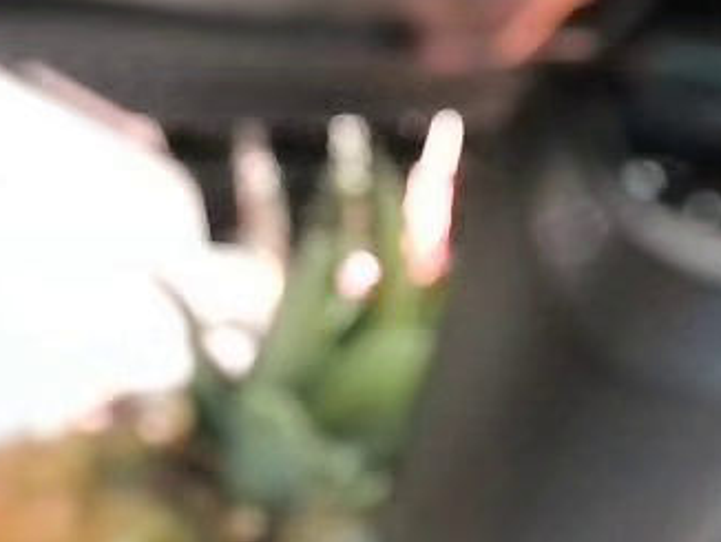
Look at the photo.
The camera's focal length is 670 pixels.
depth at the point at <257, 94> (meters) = 0.07
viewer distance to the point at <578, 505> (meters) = 0.07
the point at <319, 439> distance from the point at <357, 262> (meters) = 0.04
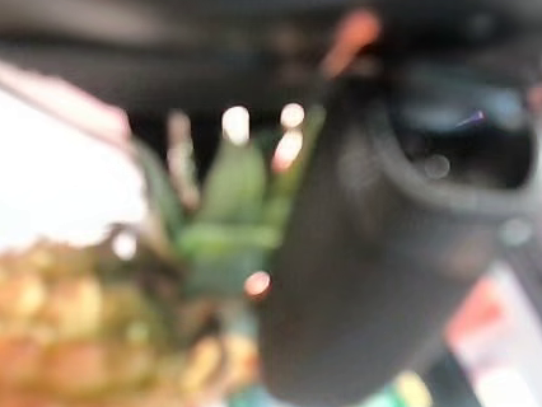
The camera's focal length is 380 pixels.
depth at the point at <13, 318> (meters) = 0.09
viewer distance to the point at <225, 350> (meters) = 0.13
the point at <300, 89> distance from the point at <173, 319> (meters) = 0.09
